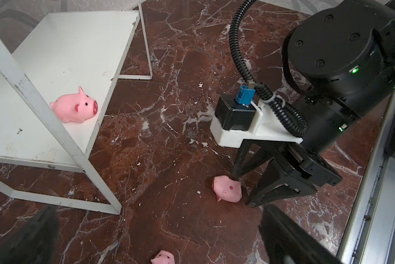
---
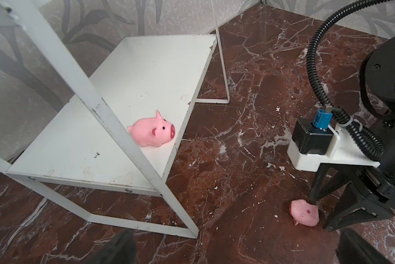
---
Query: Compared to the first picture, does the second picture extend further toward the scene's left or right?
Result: Left.
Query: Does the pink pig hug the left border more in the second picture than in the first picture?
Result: No.
